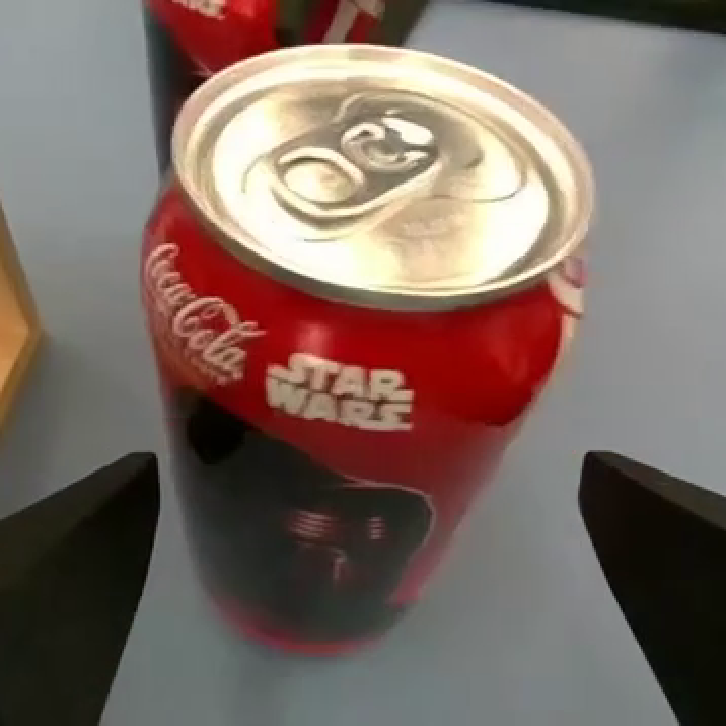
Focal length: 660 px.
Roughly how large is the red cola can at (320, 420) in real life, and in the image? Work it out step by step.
Physical size: about 12.4 cm
Endpoints: (259, 638), (424, 56)
Apparent size = sqrt((424 - 259)^2 + (638 - 56)^2) = 605 px
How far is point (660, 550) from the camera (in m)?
0.09
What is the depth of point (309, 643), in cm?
14.9
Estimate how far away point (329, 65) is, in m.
0.11
